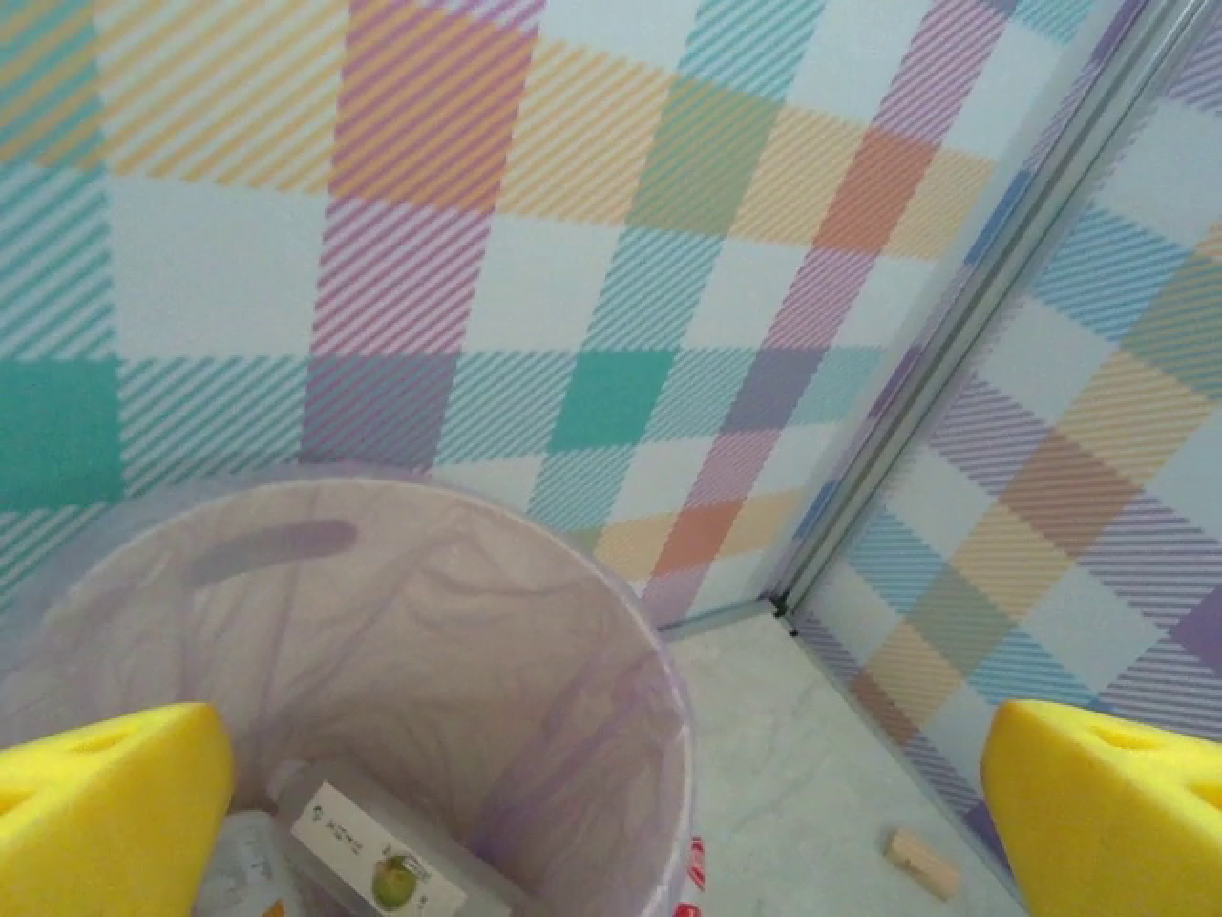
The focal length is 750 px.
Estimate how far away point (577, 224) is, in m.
0.433
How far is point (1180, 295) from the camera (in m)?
0.600
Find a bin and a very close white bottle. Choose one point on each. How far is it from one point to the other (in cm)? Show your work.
Bin: at (379, 619), depth ≈ 44.5 cm
Very close white bottle: at (384, 860), depth ≈ 41.3 cm
Difference across the image ≈ 12.8 cm
Depth difference = 44.5 - 41.3 = 3.2 cm
Straight-line distance = sqrt(difference across the image^2 + depth difference^2) = sqrt(12.8^2 + 3.2^2) = 13.2 cm
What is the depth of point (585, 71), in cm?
37.6
